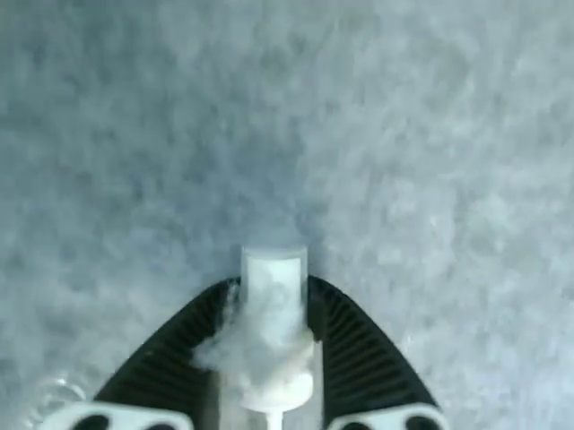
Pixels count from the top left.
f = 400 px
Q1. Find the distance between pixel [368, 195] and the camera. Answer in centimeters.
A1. about 10.4 cm

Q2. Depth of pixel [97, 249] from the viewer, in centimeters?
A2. about 10.8 cm

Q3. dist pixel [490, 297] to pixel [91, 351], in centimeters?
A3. about 11.6 cm

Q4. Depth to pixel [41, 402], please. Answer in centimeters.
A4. about 12.6 cm

